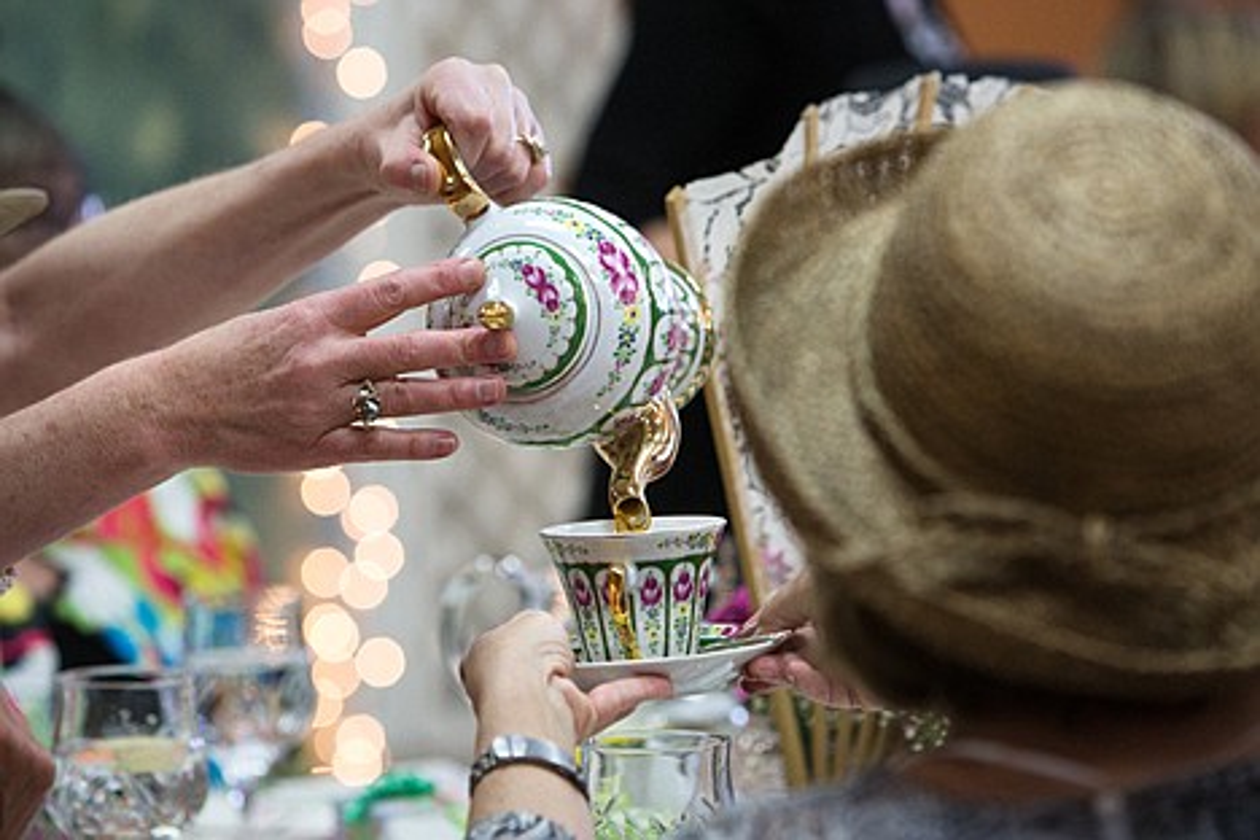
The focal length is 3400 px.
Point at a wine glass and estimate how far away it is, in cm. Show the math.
Position in the image: (249, 685)
Endpoints: (246, 819), (249, 596)
Apparent size = √((249 - 246)² + (819 - 596)²) = 223 px
Physical size ≈ 15.0 cm
Depth = focal length × physical size / apparent size = 3400 × 15.0 / 223 = 228.7 cm
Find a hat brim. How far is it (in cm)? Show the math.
Position in the image: (817, 308)
Endpoints: (811, 534), (827, 157)
Apparent size = √((827 - 811)² + (534 - 157)²) = 377 px
Physical size ≈ 17.5 cm
Depth = focal length × physical size / apparent size = 3400 × 17.5 / 377 = 157.8 cm
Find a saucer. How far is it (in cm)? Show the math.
Position in the image: (685, 669)
Endpoints: (574, 679), (787, 636)
Apparent size = √((787 - 574)² + (679 - 636)²) = 217 px
Physical size ≈ 11.5 cm
Depth = focal length × physical size / apparent size = 3400 × 11.5 / 217 = 180.2 cm
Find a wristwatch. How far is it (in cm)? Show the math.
Position in the image: (526, 757)
Endpoints: (477, 757), (577, 768)
Apparent size = √((577 - 477)² + (768 - 757)²) = 101 px
Physical size ≈ 4.8 cm
Depth = focal length × physical size / apparent size = 3400 × 4.8 / 101 = 161.6 cm
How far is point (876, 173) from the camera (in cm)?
167.3
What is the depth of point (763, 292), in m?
1.60
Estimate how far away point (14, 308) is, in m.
2.35
